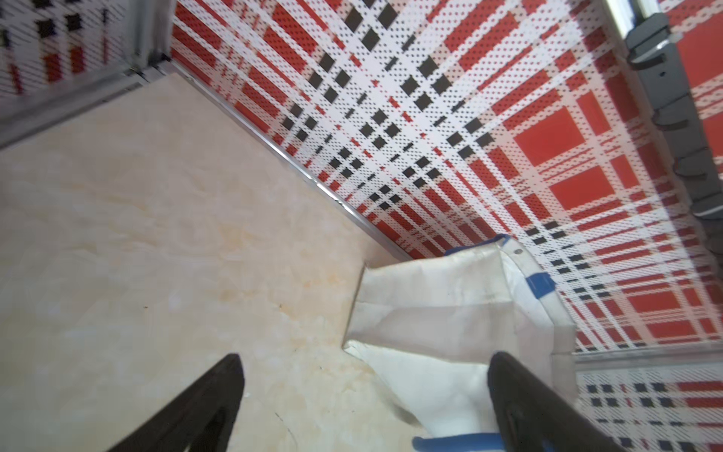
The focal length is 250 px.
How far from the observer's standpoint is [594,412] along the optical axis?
69.7 centimetres

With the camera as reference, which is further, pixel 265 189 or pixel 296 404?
pixel 265 189

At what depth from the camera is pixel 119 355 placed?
248 mm

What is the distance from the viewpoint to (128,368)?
24.8 centimetres

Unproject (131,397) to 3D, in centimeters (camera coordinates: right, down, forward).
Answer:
(-22.0, 15.6, 24.0)

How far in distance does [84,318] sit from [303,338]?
0.765 feet

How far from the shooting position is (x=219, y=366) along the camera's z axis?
8.4 cm

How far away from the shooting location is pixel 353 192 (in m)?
0.57

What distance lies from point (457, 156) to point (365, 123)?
0.17 metres

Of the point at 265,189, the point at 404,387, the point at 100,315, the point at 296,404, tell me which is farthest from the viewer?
the point at 265,189

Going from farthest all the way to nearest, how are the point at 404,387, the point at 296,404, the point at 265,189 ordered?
the point at 265,189, the point at 404,387, the point at 296,404

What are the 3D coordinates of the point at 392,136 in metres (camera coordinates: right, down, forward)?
(0.053, -0.145, 0.455)

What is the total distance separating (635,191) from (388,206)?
420 millimetres

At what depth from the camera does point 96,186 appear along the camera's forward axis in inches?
11.54

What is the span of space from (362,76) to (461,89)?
0.15m

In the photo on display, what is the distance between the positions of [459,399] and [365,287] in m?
0.22

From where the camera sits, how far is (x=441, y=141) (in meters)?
0.44

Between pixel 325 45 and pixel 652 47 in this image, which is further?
pixel 325 45

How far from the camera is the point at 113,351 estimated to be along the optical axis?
24.7 cm

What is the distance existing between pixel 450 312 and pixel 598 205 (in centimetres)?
34.4

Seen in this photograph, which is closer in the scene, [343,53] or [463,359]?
[463,359]

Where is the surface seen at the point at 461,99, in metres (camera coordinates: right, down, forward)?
(0.150, -0.176, 0.385)

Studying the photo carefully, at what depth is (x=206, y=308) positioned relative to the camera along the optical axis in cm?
31.0
